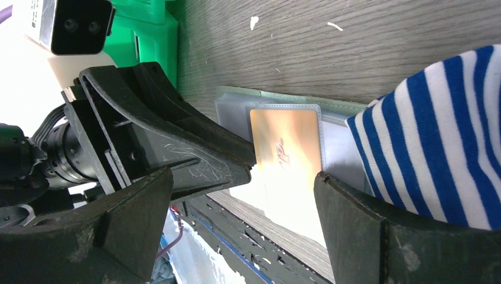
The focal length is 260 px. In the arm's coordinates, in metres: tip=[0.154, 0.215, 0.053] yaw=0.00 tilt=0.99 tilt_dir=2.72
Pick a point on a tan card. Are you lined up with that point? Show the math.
Tan card: at (286, 135)
Where the gripper would land if it went straight down: (286, 157)
Offset right in the image ≈ -0.001 m
Offset up in the image ≈ 0.016 m
Image right, in the arm's axes = (cos(yaw), sin(yaw)) = (cos(0.00), sin(0.00)) = (1.000, 0.000)
Image up, in the arm's axes = (-sin(yaw), cos(yaw)) = (0.000, 1.000)
Move = offset right · image right + offset up · image up = -0.001 · (1.000, 0.000) + 0.016 · (0.000, 1.000) = (-0.001, 0.016) m
New position = tip + move = (0.154, 0.215) + (-0.001, 0.016) = (0.153, 0.231) m
Distance to move = √((-0.001)² + 0.016²) = 0.016 m
Lined up (within 0.02 m)? 0.016 < 0.02, so yes
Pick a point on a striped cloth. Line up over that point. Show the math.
Striped cloth: at (426, 129)
Where the gripper would land if it went straight down: (286, 157)
Offset right in the image ≈ 0.076 m
Offset up in the image ≈ 0.057 m
Image right, in the arm's axes = (cos(yaw), sin(yaw)) = (cos(0.00), sin(0.00)) = (1.000, 0.000)
Image up, in the arm's axes = (-sin(yaw), cos(yaw)) = (0.000, 1.000)
Move = offset right · image right + offset up · image up = 0.076 · (1.000, 0.000) + 0.057 · (0.000, 1.000) = (0.076, 0.057) m
New position = tip + move = (0.154, 0.215) + (0.076, 0.057) = (0.230, 0.272) m
Distance to move = √(0.076² + 0.057²) = 0.095 m
Lined up before moving (within 0.02 m)? 0.095 ≥ 0.02, so no
